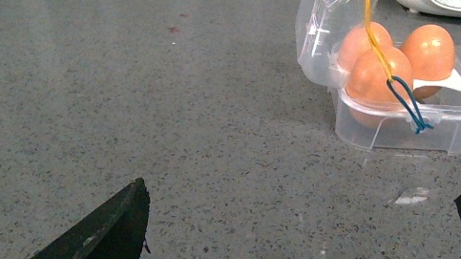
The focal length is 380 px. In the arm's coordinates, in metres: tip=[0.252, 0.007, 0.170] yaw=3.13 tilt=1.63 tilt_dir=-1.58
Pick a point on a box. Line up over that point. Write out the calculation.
Box: pixel (450, 134)
Going straight down, the gripper lands: below the image
Offset right in the image ≈ 0.110 m
Offset up in the image ≈ 0.131 m
Image right, in the arm's axes = (cos(yaw), sin(yaw)) = (cos(3.13), sin(3.13)) = (-1.000, 0.012)
Image up, in the arm's axes = (-sin(yaw), cos(yaw)) = (-0.012, -1.000)
Move = offset right × image right + offset up × image up = 0.110 × (-1.000, 0.012) + 0.131 × (-0.012, -1.000) = (-0.112, -0.130) m
New position = tip + move = (0.252, 0.007) + (-0.112, -0.130) = (0.140, -0.123) m
Distance to move = √((-0.112)² + (-0.130)²) = 0.172 m
Lined up to begin with (within 0.02 m)? 0.172 ≥ 0.02, so no
